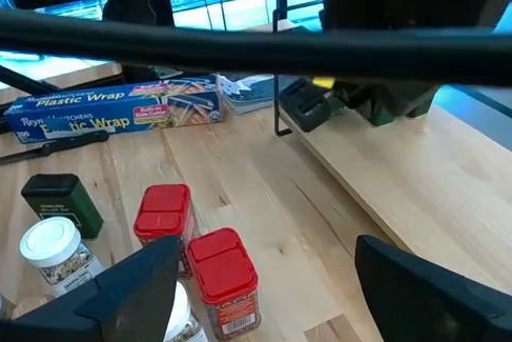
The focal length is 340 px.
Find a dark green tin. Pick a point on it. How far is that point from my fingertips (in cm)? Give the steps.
Where the fingertips would meet: pixel (270, 250), depth ≈ 10.9 cm
Dark green tin: pixel (63, 203), depth ≈ 36.7 cm
Forward = object depth - fingertip depth = 36.7 - 10.9 = 25.8 cm
Right of the fingertips ≈ -19.8 cm
Down from the fingertips ≈ -0.6 cm
Straight-line distance = sqrt(forward^2 + right^2 + down^2) = sqrt(25.8^2 + (-19.8)^2 + (-0.6)^2) = 32.5 cm
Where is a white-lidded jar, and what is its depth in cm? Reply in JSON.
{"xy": [55, 249], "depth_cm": 27.2}
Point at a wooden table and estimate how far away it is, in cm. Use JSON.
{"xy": [241, 179], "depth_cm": 46.6}
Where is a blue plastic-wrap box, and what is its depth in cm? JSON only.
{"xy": [116, 108], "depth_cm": 53.7}
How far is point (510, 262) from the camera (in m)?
0.299
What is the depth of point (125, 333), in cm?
6.8
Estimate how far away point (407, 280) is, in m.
0.078
